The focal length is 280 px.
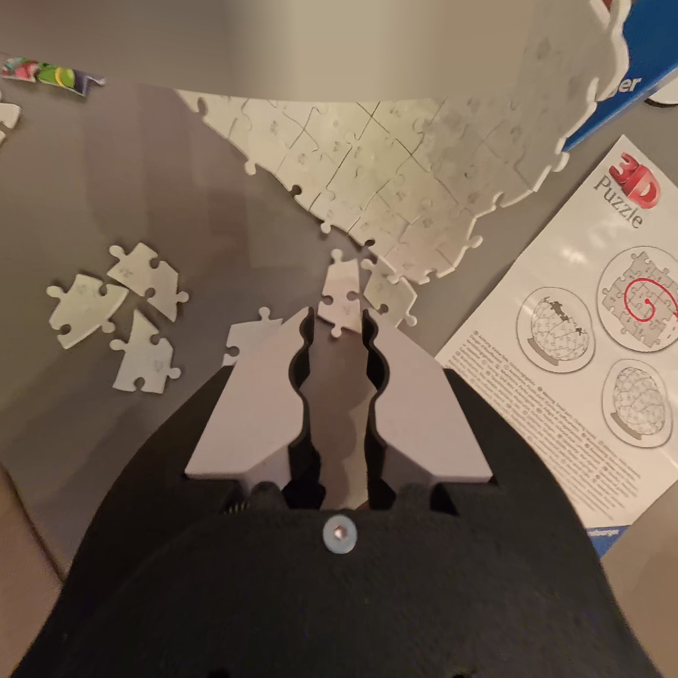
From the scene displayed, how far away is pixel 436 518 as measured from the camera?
0.052m

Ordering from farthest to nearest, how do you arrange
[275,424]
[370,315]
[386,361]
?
[370,315] > [386,361] > [275,424]

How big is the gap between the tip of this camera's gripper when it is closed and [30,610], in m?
0.233

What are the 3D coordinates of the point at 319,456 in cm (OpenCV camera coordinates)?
(-1.0, 6.4, 15.4)

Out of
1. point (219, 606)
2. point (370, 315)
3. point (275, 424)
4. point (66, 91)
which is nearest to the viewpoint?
point (219, 606)

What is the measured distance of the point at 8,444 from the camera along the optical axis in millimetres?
140

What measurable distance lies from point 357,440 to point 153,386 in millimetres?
110

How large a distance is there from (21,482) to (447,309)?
0.776 feet

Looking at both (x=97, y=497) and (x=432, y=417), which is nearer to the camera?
(x=432, y=417)

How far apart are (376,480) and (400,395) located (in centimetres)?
9.2

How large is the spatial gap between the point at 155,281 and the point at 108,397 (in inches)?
2.50

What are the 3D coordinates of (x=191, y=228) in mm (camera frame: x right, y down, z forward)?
(-79, -59, 152)

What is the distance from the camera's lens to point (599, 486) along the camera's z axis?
0.166 m

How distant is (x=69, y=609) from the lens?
4.4 centimetres

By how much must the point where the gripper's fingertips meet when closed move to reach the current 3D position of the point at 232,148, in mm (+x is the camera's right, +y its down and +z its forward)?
(-58, -89, 2)

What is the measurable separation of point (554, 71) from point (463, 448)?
12.1cm

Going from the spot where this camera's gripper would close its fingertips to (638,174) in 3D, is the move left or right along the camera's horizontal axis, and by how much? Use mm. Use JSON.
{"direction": "right", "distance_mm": 184}

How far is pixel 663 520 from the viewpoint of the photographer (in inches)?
6.66

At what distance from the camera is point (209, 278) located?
0.152m

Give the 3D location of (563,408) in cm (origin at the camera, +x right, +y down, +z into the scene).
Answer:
(13.0, 4.0, 16.6)

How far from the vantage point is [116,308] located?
147 mm

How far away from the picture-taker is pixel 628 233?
173mm

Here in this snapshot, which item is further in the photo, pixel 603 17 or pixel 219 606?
pixel 603 17

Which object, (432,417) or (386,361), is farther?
(386,361)

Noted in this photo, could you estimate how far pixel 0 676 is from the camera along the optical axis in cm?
14.6

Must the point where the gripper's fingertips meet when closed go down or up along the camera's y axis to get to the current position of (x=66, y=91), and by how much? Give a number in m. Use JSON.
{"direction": "up", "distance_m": 0.114}

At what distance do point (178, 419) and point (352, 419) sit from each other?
0.098 meters
